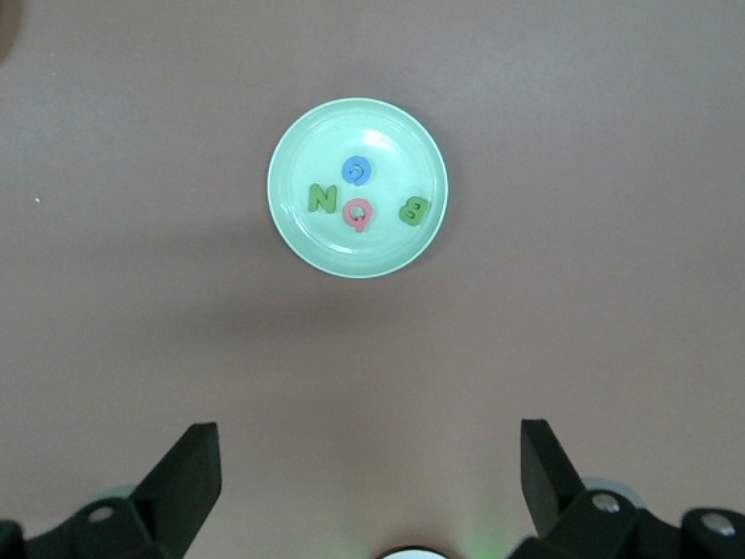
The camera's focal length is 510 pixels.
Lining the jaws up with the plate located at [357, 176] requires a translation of 3.7 cm to the left and 8.9 cm up.
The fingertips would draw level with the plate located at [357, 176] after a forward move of 42.8 cm.
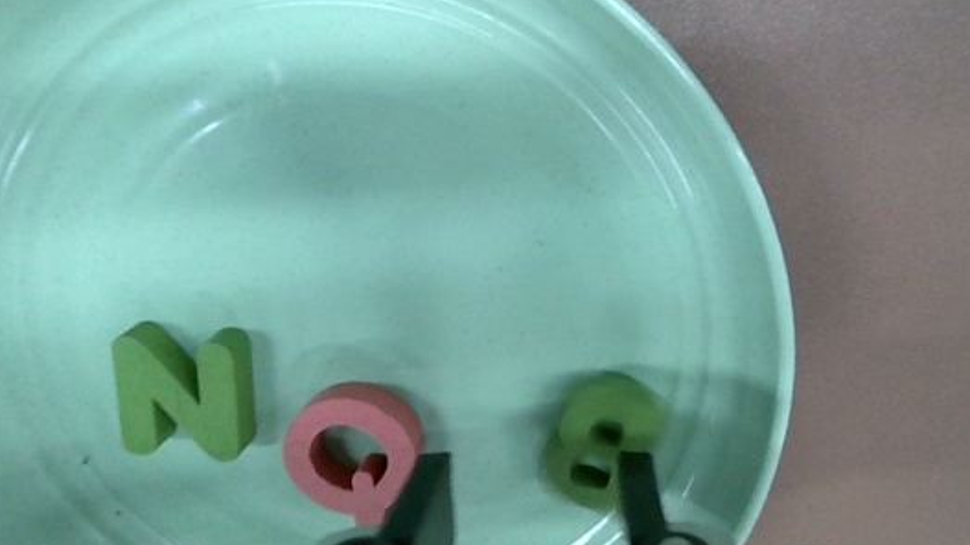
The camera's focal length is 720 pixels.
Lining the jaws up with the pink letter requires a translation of 4.2 cm to the left and 0.5 cm down.
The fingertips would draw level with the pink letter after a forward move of 1.0 cm.
